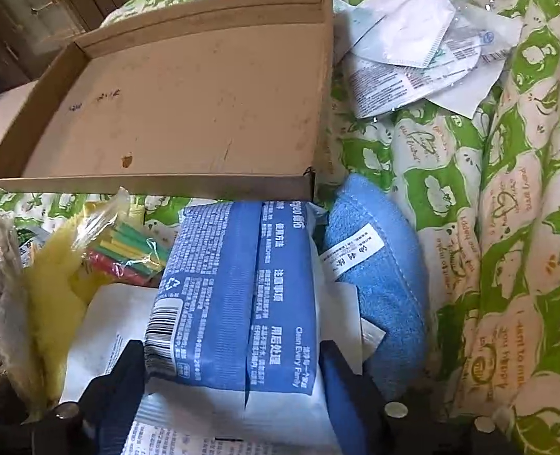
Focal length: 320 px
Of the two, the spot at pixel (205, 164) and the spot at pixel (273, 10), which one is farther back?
I'd go with the spot at pixel (273, 10).

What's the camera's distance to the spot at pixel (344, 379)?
I'd say 8.8 cm.

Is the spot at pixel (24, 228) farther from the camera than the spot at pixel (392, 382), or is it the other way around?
The spot at pixel (24, 228) is further.

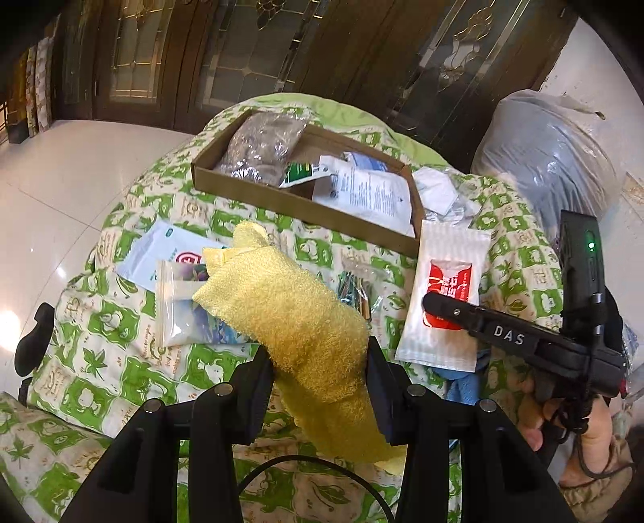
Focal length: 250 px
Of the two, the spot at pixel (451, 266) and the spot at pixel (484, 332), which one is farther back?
I'd go with the spot at pixel (451, 266).

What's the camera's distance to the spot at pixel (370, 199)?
I'd say 30.6 cm.

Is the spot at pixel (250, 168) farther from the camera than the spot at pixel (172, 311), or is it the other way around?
The spot at pixel (250, 168) is further.

